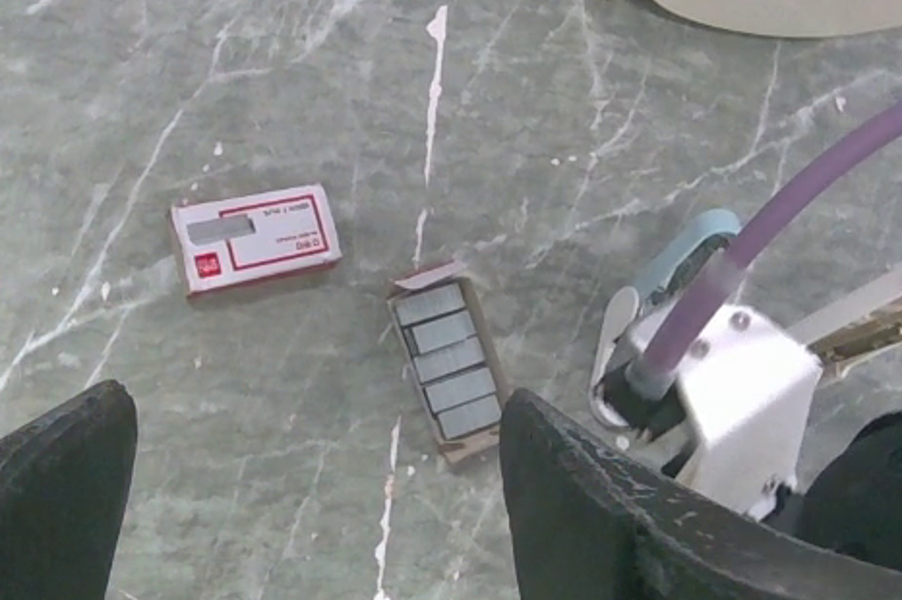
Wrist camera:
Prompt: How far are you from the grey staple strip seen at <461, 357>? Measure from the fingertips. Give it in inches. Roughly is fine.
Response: About 10 inches.

